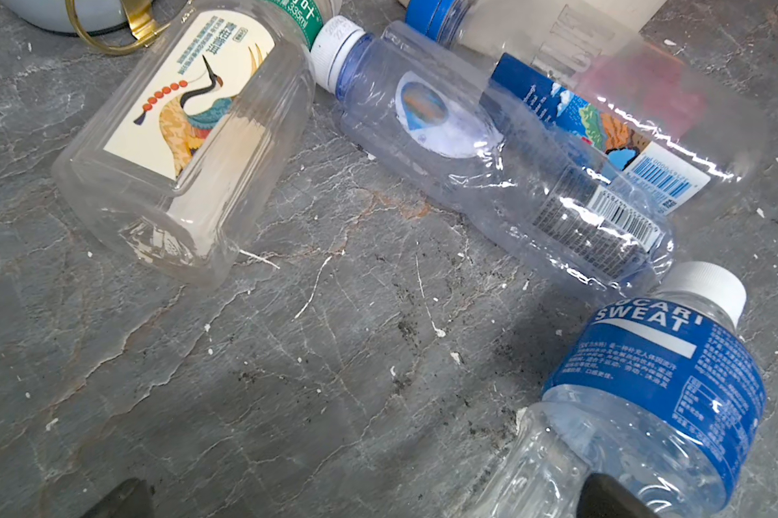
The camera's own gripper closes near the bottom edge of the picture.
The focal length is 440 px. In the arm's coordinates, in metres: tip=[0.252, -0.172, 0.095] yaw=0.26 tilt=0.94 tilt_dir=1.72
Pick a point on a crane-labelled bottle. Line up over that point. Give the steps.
Crane-labelled bottle: at (190, 126)
Going straight down, the gripper lands at: (332, 503)
Gap right in the image ≈ -0.058 m
Gap up in the image ≈ 0.111 m
Image right, in the arm's axes = (cos(yaw), sin(yaw)) = (cos(0.26), sin(0.26)) = (0.966, 0.257)
Image up, in the arm's axes = (-sin(yaw), cos(yaw)) = (-0.257, 0.966)
Move = gap right × image right + gap up × image up = -0.058 × (0.966, 0.257) + 0.111 × (-0.257, 0.966) = (-0.085, 0.092) m
New position = tip + move = (0.252, -0.172) + (-0.085, 0.092) = (0.167, -0.080) m
Length of the move = √((-0.085)² + 0.092²) = 0.125 m
Lined up already (within 0.02 m)? 0.125 ≥ 0.02, so no
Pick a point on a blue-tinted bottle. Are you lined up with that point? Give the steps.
Blue-tinted bottle: at (487, 154)
Going straight down, the gripper lands at: (332, 503)
Gap right in the image ≈ 0.058 m
Gap up in the image ≈ 0.122 m
Image right, in the arm's axes = (cos(yaw), sin(yaw)) = (cos(0.26), sin(0.26)) = (0.966, 0.257)
Image up, in the arm's axes = (-sin(yaw), cos(yaw)) = (-0.257, 0.966)
Move = gap right × image right + gap up × image up = 0.058 × (0.966, 0.257) + 0.122 × (-0.257, 0.966) = (0.025, 0.133) m
New position = tip + move = (0.252, -0.172) + (0.025, 0.133) = (0.277, -0.039) m
Length of the move = √(0.025² + 0.133²) = 0.135 m
Lined up (within 0.02 m)? 0.135 ≥ 0.02, so no
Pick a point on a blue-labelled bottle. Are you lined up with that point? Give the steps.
Blue-labelled bottle: at (656, 404)
Going straight down, the gripper lands at: (332, 503)
Gap right in the image ≈ 0.098 m
Gap up in the image ≈ 0.026 m
Image right, in the arm's axes = (cos(yaw), sin(yaw)) = (cos(0.26), sin(0.26)) = (0.966, 0.257)
Image up, in the arm's axes = (-sin(yaw), cos(yaw)) = (-0.257, 0.966)
Move = gap right × image right + gap up × image up = 0.098 × (0.966, 0.257) + 0.026 × (-0.257, 0.966) = (0.088, 0.050) m
New position = tip + move = (0.252, -0.172) + (0.088, 0.050) = (0.340, -0.122) m
Length of the move = √(0.088² + 0.050²) = 0.101 m
Lined up (within 0.02 m)? 0.101 ≥ 0.02, so no
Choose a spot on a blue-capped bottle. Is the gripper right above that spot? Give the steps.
Blue-capped bottle: at (554, 32)
Going straight down, the gripper lands at: (332, 503)
Gap right in the image ≈ 0.094 m
Gap up in the image ≈ 0.183 m
Image right, in the arm's axes = (cos(yaw), sin(yaw)) = (cos(0.26), sin(0.26)) = (0.966, 0.257)
Image up, in the arm's axes = (-sin(yaw), cos(yaw)) = (-0.257, 0.966)
Move = gap right × image right + gap up × image up = 0.094 × (0.966, 0.257) + 0.183 × (-0.257, 0.966) = (0.044, 0.201) m
New position = tip + move = (0.252, -0.172) + (0.044, 0.201) = (0.296, 0.029) m
Length of the move = √(0.044² + 0.201²) = 0.206 m
Lined up (within 0.02 m)? 0.206 ≥ 0.02, so no
